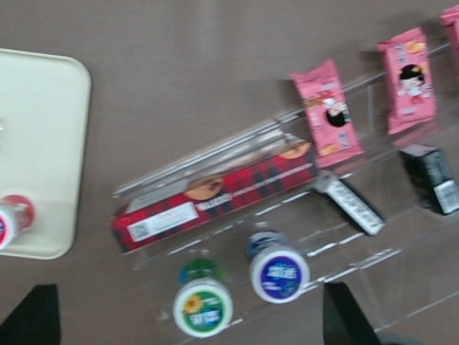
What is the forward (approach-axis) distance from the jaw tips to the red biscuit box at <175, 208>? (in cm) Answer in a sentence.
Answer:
The remaining forward travel before the fingers are even with the red biscuit box at <175, 208> is 33.2 cm.
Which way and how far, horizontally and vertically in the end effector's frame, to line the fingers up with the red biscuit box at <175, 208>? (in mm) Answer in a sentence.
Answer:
Aligning the claw with the red biscuit box at <175, 208> in the gripper's frame takes 44 mm left and 73 mm down.
